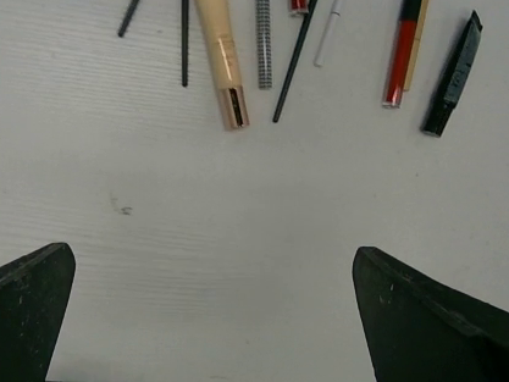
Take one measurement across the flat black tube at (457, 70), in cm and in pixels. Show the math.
Actual size ≈ 9.5 cm
Edges: (431, 134), (478, 19)
Size in pixels = √((478 − 431)² + (134 − 19)²) = 124 px
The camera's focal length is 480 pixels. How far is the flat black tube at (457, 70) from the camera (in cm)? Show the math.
Distance = focal length × actual size ÷ size in pixels = 480 × 9.5 ÷ 124 = 36.8 cm
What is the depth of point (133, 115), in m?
0.341
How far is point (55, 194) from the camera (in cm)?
33.9
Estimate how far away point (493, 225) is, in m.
0.406
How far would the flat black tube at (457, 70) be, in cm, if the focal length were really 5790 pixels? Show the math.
Distance = focal length × actual size ÷ size in pixels = 5790 × 9.5 ÷ 124 = 443.6 cm
